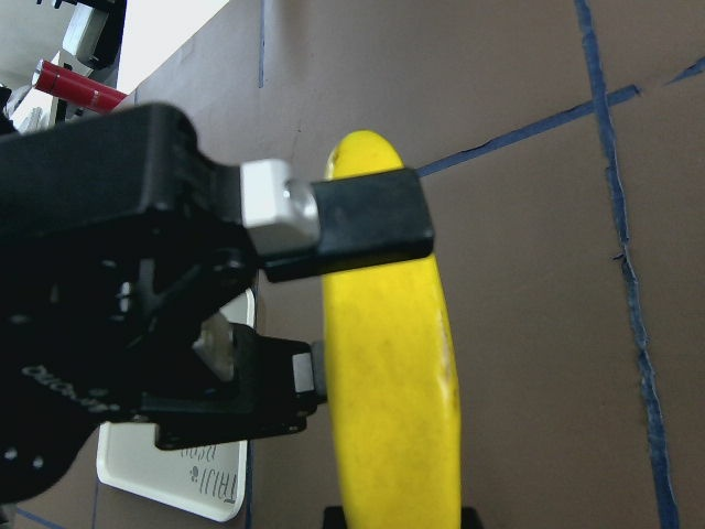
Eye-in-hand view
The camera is 14 inches above the table.
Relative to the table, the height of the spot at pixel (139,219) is 12 inches.
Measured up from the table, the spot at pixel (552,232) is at 0 inches.
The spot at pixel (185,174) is 12 inches above the table.
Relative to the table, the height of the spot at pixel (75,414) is 12 inches.
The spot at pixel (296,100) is 0 inches above the table.
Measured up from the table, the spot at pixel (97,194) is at 13 inches.
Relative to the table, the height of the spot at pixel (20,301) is 13 inches.
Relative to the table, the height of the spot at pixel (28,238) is 13 inches.
